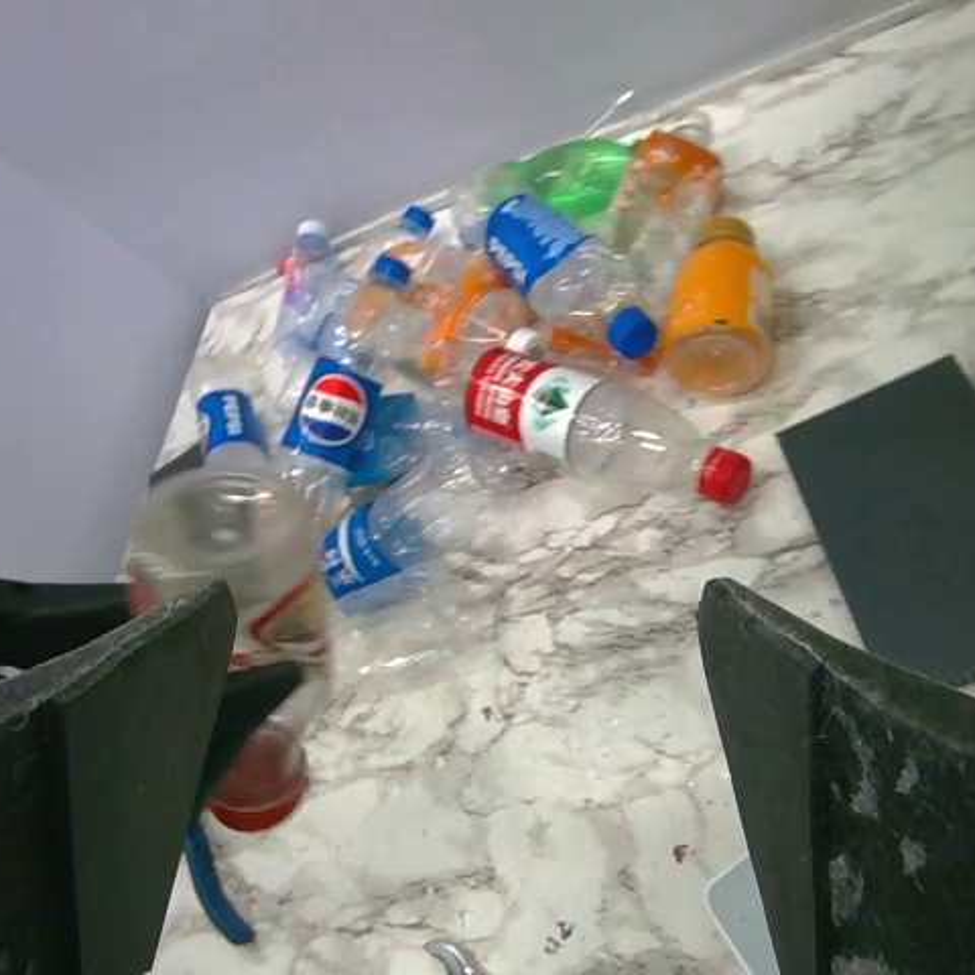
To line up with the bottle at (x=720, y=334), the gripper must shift right.
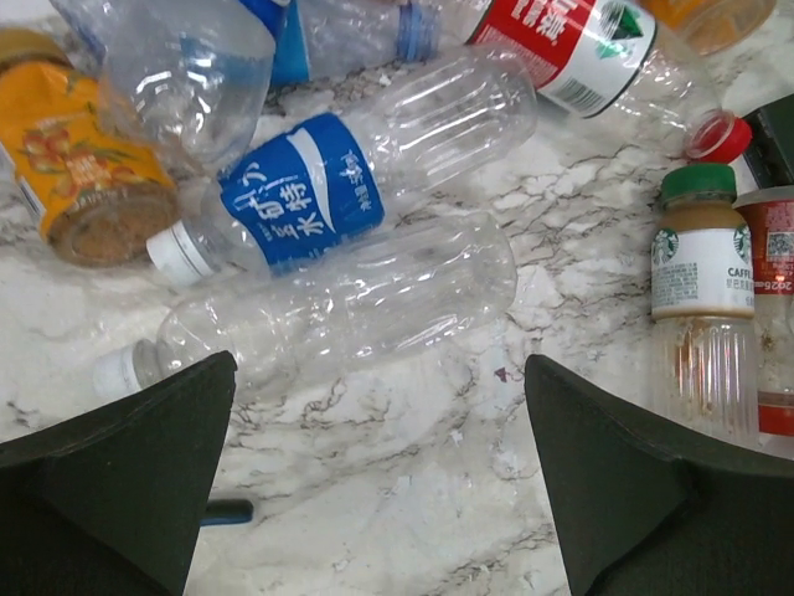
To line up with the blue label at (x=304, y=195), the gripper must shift left.
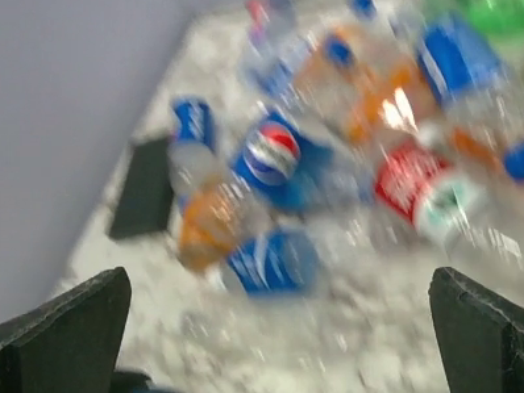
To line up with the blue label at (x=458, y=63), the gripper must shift right.
